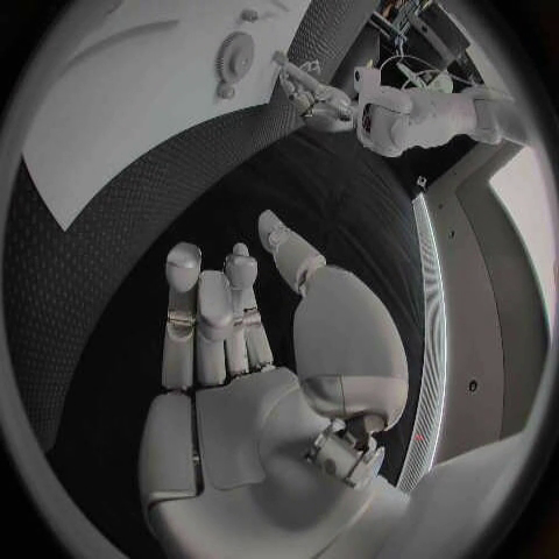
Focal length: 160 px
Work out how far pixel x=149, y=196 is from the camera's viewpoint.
That's 17.3 centimetres.
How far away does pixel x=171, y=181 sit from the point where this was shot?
19.9 centimetres or so.
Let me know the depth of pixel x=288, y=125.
46.1 centimetres, roughly.
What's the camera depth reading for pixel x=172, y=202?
Roughly 23.3 centimetres.
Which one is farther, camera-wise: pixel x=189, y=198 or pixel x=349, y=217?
I'd go with pixel x=349, y=217.
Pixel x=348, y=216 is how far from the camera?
Depth: 111.8 centimetres.
